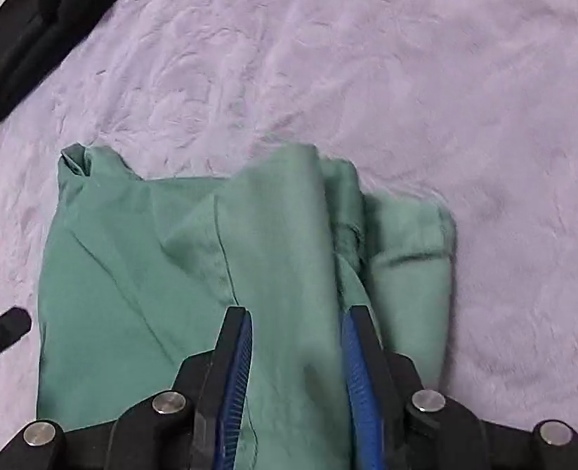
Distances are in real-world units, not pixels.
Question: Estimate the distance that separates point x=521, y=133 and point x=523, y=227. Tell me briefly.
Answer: The distance of point x=521, y=133 from point x=523, y=227 is about 4.6 cm.

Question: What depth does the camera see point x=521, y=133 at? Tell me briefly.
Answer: The range from the camera to point x=521, y=133 is 18.1 cm.

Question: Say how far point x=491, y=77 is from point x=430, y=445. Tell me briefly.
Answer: Straight-line distance, point x=491, y=77 to point x=430, y=445: 18.9 cm.

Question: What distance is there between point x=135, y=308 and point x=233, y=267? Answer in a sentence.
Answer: Measured in 3D, the distance from point x=135, y=308 to point x=233, y=267 is 7.8 cm.

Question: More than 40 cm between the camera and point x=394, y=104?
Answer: no

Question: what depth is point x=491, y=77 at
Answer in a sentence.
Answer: The estimated depth of point x=491, y=77 from the camera is 19.3 cm.

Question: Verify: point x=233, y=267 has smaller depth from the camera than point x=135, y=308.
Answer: yes

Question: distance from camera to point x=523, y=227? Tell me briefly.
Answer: Point x=523, y=227 has a depth from the camera of 17.3 cm.

